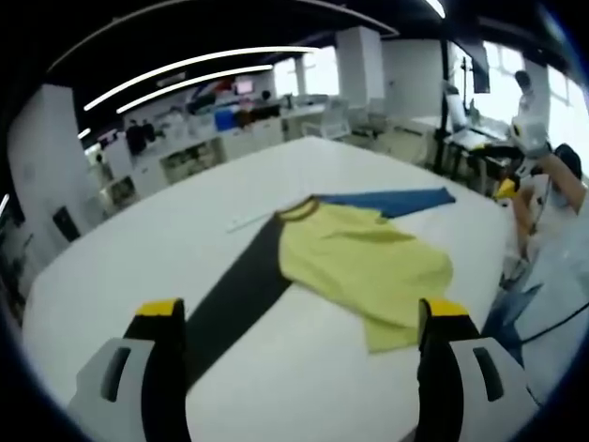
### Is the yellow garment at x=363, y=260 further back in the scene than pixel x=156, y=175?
No.

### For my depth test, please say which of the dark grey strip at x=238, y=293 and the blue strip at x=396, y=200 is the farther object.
blue strip

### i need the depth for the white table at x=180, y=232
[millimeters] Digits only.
535

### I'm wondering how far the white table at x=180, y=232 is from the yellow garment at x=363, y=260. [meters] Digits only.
0.510

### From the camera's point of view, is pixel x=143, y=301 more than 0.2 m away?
Yes.

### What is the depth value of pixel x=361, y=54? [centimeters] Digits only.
277.8

